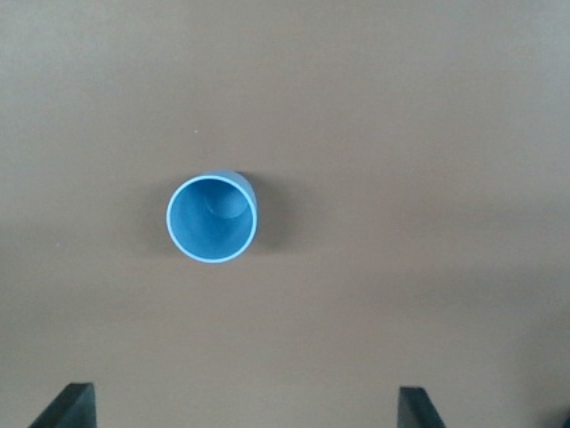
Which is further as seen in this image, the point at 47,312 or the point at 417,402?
the point at 47,312

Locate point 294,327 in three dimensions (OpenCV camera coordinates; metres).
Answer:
(0.011, 0.129, 0.587)

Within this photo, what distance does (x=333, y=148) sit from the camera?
53.8cm

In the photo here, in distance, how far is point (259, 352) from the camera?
0.596 m

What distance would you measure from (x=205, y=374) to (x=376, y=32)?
1.383 feet

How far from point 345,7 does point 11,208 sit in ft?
1.361

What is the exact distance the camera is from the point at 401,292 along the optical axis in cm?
57.4

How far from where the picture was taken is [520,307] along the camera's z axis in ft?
1.885

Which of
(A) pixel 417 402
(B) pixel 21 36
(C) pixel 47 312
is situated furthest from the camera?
(C) pixel 47 312

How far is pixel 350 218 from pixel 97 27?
32.5 cm

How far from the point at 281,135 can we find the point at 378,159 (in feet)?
0.343

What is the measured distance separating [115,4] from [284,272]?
327 mm

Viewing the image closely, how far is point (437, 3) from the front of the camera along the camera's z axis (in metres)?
0.502

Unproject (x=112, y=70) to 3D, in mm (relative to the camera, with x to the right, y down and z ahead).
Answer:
(-176, -147, 525)

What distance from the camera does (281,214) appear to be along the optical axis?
557 mm

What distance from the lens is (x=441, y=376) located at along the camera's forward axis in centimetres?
59.7

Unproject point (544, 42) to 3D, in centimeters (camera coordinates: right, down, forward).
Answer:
(25.8, -17.1, 50.8)

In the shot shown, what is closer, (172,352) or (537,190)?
(537,190)

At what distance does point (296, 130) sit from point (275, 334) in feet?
0.761

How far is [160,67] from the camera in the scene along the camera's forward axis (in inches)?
20.59

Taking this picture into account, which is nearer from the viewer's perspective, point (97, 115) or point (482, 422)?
point (97, 115)

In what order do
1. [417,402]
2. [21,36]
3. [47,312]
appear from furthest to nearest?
[47,312]
[21,36]
[417,402]

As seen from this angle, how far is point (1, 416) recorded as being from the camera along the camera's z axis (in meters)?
0.626
